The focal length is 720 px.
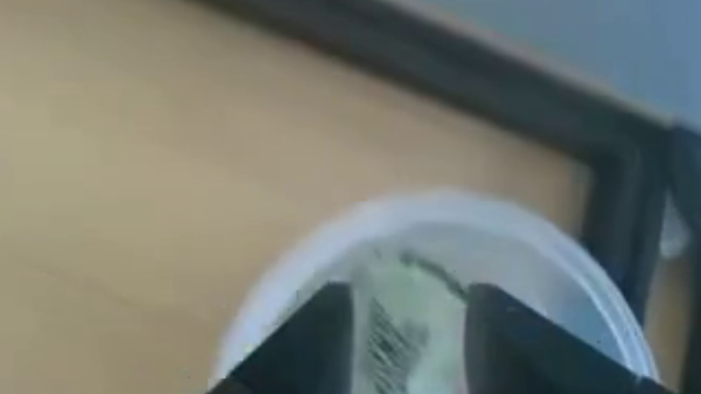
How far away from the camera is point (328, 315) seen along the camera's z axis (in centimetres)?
9.0

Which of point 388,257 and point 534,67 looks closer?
point 388,257

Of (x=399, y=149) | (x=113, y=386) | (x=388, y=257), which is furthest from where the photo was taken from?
(x=399, y=149)

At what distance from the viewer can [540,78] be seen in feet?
0.863

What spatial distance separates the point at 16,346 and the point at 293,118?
0.113 metres

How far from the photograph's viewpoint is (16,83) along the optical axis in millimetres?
223

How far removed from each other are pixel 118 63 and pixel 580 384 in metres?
0.200

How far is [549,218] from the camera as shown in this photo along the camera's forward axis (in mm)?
269

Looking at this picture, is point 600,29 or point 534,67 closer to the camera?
point 534,67

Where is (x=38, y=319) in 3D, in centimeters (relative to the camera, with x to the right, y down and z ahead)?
(-9.3, 3.7, 21.0)

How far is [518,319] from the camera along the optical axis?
0.090 metres

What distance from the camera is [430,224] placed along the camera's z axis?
16.6 centimetres

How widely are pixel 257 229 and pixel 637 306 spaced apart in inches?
5.35

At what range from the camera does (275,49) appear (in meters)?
0.251

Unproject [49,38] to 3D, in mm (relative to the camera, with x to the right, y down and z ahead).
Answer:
(-97, -51, 228)

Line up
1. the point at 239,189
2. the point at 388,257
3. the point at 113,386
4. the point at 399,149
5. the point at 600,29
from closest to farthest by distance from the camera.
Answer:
the point at 388,257 → the point at 113,386 → the point at 239,189 → the point at 399,149 → the point at 600,29

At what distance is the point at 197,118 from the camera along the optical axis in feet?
0.780

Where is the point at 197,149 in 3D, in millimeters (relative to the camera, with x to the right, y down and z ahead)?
(-50, -16, 236)

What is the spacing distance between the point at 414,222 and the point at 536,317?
7.4 centimetres

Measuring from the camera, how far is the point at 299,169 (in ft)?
0.803

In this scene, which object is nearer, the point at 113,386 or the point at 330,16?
the point at 113,386

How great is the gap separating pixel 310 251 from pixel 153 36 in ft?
0.394
